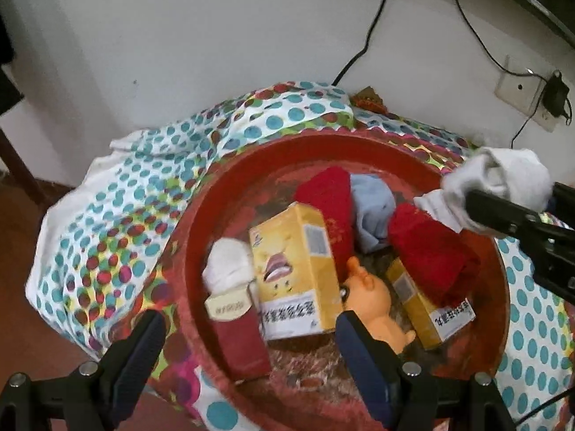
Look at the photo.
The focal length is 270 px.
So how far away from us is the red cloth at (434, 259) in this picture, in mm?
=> 165
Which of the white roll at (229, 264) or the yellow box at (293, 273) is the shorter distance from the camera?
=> yellow box
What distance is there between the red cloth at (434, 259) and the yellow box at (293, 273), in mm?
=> 107
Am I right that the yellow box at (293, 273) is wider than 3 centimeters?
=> yep
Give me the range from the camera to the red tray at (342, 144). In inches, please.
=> 11.8
